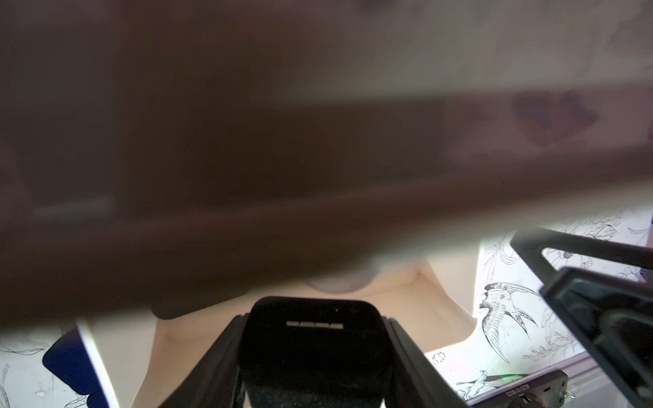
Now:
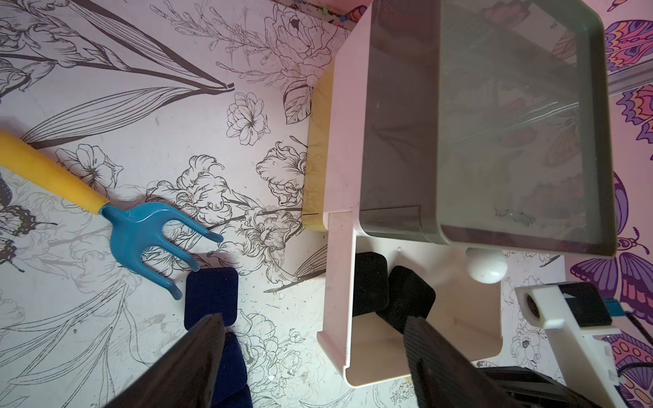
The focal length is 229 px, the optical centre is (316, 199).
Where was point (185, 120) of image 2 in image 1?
out of view
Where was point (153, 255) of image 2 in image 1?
out of view
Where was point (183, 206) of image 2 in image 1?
out of view
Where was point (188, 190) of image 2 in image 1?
out of view
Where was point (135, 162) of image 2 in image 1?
out of view
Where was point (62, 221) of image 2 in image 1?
out of view
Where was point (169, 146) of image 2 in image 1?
out of view
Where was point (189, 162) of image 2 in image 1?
out of view
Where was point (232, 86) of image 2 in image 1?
out of view
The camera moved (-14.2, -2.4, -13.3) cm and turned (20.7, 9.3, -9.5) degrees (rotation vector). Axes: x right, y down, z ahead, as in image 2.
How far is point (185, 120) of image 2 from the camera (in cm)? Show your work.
Match in image 1: out of view, so can't triangulate
Depth by eye: about 27.3 cm
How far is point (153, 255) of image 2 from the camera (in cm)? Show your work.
Match in image 1: out of view, so can't triangulate
Depth by eye: about 25.2 cm
